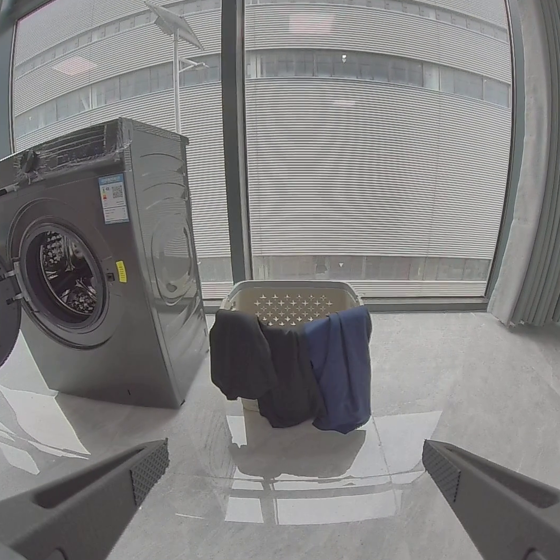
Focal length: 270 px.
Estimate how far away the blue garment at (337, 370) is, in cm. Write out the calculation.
Actual size: about 14.4 cm
Opposite edges: (314, 373), (370, 368)
Apparent size = sqrt((370 - 314)^2 + (373 - 368)^2) = 56 px
Depth = focal length * actual size / apparent size = 270 * 14.4 / 56 = 69.4 cm
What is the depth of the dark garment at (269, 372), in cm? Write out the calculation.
Actual size: about 29.1 cm
Opposite edges: (211, 355), (318, 387)
Apparent size = sqrt((318 - 211)^2 + (387 - 355)^2) = 112 px
Depth = focal length * actual size / apparent size = 270 * 29.1 / 112 = 70.2 cm
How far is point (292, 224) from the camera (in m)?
1.334
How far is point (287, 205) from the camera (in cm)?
129.1
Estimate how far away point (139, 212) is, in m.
0.583
